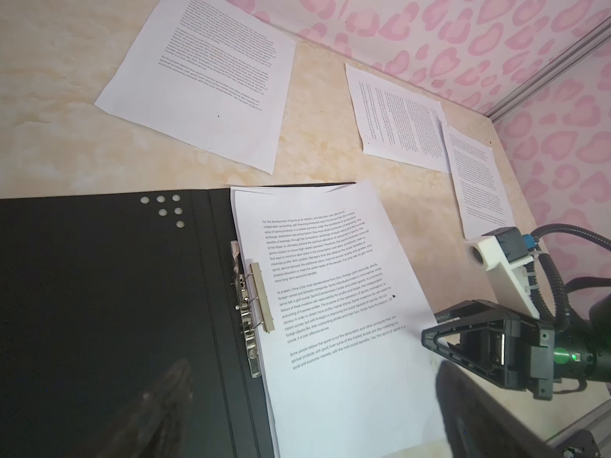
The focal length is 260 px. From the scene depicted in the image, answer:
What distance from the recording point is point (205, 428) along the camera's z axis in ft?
0.751

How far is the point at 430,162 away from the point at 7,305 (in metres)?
0.632

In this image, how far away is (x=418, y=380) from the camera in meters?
0.339

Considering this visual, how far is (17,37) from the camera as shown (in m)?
0.282

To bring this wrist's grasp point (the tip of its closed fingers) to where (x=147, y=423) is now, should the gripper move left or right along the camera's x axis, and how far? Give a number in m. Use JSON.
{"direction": "left", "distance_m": 0.044}

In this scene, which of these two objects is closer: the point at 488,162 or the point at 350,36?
the point at 350,36

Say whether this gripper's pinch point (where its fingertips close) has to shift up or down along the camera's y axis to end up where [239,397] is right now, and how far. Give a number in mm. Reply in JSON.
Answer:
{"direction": "down", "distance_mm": 100}

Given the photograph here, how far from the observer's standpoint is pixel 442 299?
0.412 metres

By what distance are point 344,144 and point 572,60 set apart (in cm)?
69.3

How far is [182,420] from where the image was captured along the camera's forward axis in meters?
0.088

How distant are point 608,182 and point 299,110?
0.749 metres

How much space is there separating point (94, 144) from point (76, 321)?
170 millimetres

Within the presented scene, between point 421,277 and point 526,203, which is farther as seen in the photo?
point 526,203

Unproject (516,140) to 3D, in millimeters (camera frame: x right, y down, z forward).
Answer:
(635, -250, 754)

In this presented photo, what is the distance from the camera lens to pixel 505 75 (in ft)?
2.245

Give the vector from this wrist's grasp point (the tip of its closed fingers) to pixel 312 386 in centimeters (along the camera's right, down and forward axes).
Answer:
(0.6, 10.9, 18.4)

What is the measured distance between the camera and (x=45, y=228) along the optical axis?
231 mm

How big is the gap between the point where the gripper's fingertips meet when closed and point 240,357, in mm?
191

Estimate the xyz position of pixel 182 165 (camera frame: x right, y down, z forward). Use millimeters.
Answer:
(-146, -70, 308)

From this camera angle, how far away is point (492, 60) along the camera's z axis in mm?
638

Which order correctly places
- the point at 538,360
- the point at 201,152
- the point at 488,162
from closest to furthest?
the point at 538,360, the point at 201,152, the point at 488,162

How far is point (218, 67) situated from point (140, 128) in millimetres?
154

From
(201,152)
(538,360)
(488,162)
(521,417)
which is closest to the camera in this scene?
(538,360)

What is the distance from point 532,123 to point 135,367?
1.021 metres

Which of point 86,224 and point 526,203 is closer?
point 86,224

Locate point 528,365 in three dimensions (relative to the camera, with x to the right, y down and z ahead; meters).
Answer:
(0.206, 0.117, 0.231)

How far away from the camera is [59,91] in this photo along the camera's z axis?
280 millimetres
